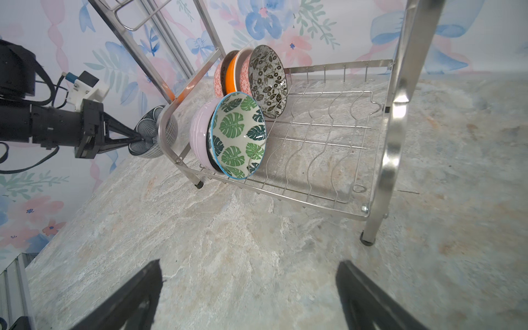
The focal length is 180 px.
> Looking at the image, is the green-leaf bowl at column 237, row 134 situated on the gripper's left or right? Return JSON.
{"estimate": "left"}
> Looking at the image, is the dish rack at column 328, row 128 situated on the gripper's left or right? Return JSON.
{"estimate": "right"}
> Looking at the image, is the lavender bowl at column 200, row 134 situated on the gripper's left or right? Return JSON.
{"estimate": "left"}
